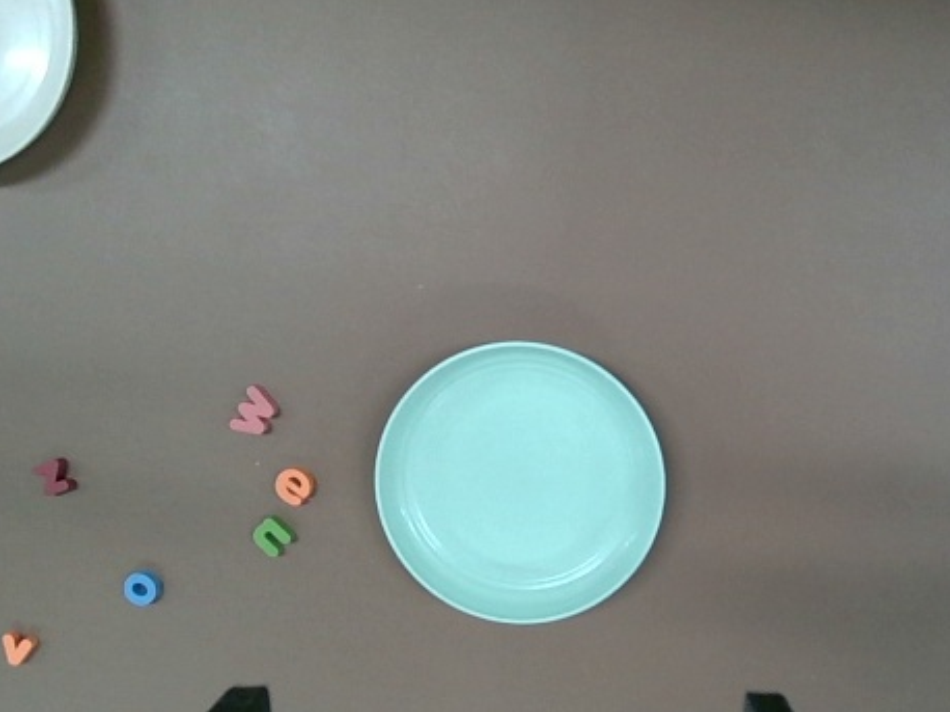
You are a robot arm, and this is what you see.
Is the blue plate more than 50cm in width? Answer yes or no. No.
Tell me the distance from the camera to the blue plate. 56.8cm.
